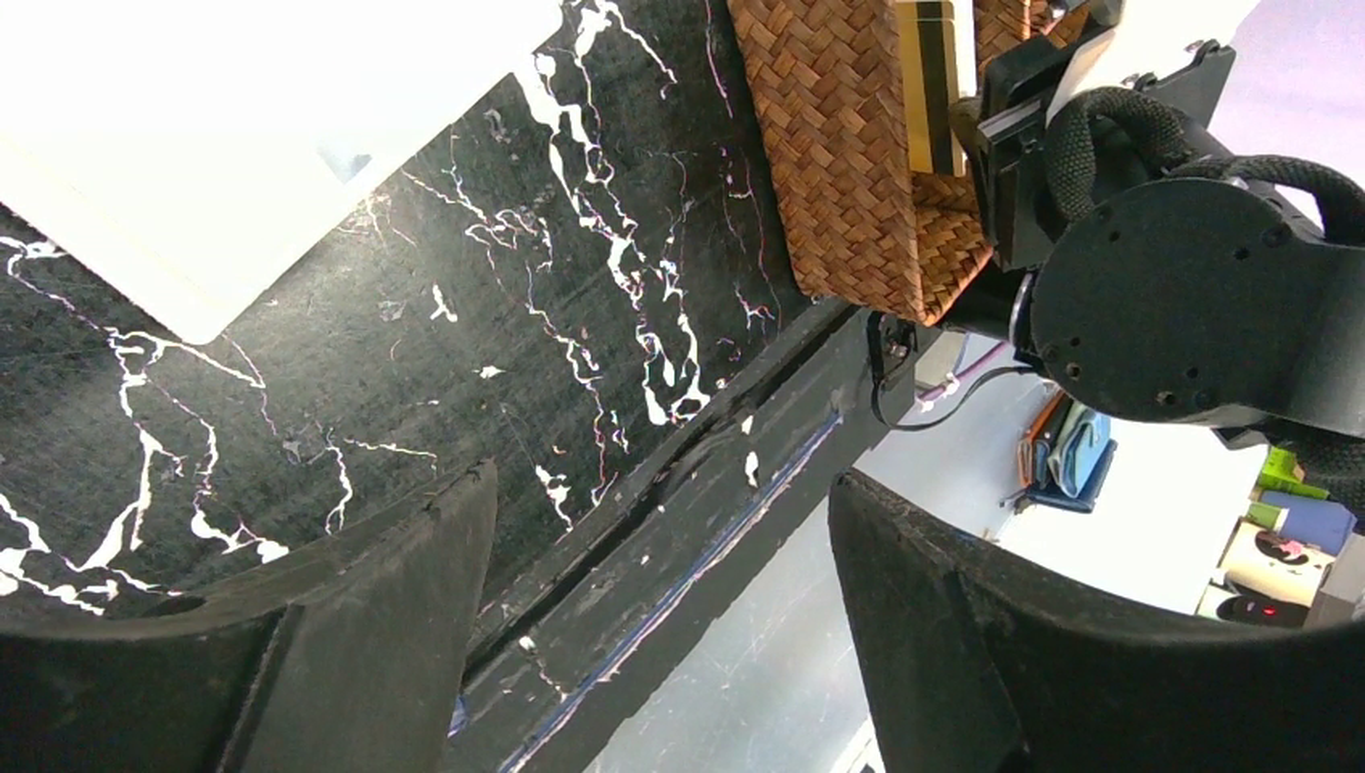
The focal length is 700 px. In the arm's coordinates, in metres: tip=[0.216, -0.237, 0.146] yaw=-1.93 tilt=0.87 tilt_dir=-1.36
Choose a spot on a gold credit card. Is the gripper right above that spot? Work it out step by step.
Gold credit card: at (931, 65)
Going straight down, the gripper lands at: (385, 325)
Offset right in the picture ≈ 0.275 m
Offset up in the picture ≈ 0.080 m
Picture right, in the arm's axes = (cos(yaw), sin(yaw)) = (cos(-1.93), sin(-1.93)) = (-0.352, -0.936)
Picture up, in the arm's axes = (-sin(yaw), cos(yaw)) = (0.936, -0.352)
Move = offset right × picture right + offset up × picture up = 0.275 × (-0.352, -0.936) + 0.080 × (0.936, -0.352) = (-0.022, -0.286) m
Goal = tip + move = (0.216, -0.237) + (-0.022, -0.286) = (0.194, -0.523) m
Distance to move = √((-0.022)² + (-0.286)²) = 0.287 m
Lined up (within 0.02 m)? 0.287 ≥ 0.02, so no
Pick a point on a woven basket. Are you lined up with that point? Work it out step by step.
Woven basket: at (889, 248)
Going straight down, the gripper lands at: (385, 325)
Offset right in the picture ≈ 0.215 m
Offset up in the picture ≈ 0.001 m
Picture right, in the arm's axes = (cos(yaw), sin(yaw)) = (cos(-1.93), sin(-1.93)) = (-0.352, -0.936)
Picture up, in the arm's axes = (-sin(yaw), cos(yaw)) = (0.936, -0.352)
Move = offset right × picture right + offset up × picture up = 0.215 × (-0.352, -0.936) + 0.001 × (0.936, -0.352) = (-0.075, -0.202) m
Goal = tip + move = (0.216, -0.237) + (-0.075, -0.202) = (0.141, -0.439) m
Distance to move = √((-0.075)² + (-0.202)²) = 0.215 m
Lined up (within 0.02 m)? 0.215 ≥ 0.02, so no
